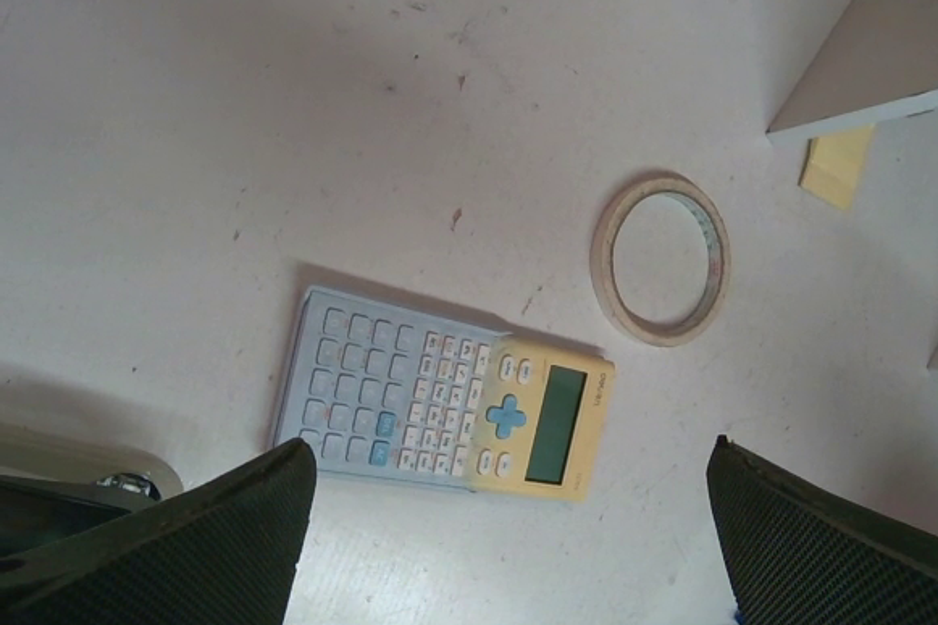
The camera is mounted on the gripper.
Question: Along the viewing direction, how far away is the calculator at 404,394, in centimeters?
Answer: Around 28.2 centimeters.

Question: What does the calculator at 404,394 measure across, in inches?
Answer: I'd estimate 3.0 inches.

